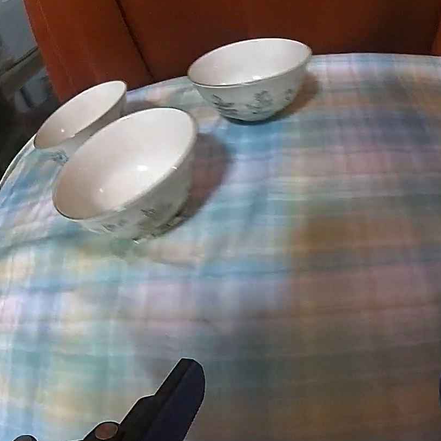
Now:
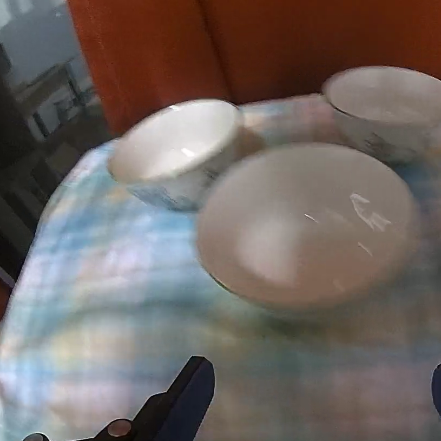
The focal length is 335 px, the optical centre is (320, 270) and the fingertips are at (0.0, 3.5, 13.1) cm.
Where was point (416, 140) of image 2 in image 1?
[252, 98]
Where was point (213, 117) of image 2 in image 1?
[112, 94]
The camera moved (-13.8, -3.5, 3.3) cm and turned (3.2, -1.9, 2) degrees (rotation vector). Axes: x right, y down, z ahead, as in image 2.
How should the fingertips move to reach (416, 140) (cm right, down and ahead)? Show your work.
Same point in image 1: (252, 98)
Lens distortion: too large to triangulate
Estimated depth: about 25.2 cm
Right of the camera: about 7.8 cm
Down from the camera: about -10.7 cm
From the fingertips = (right, down, depth) - fingertips = (7.8, -10.7, 25.2) - (0.0, 3.5, 13.1) = (7.8, -14.2, 12.1) cm
Between the fingers? no
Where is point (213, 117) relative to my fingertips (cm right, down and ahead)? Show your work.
Same point in image 1: (112, 94)
Lens distortion: too large to triangulate
Estimated depth: about 28.5 cm
Right of the camera: about -10.3 cm
Down from the camera: about -14.8 cm
From the fingertips = (right, down, depth) - fingertips = (-10.3, -14.8, 28.5) - (0.0, 3.5, 13.1) = (-10.3, -18.3, 15.4) cm
Between the fingers? no
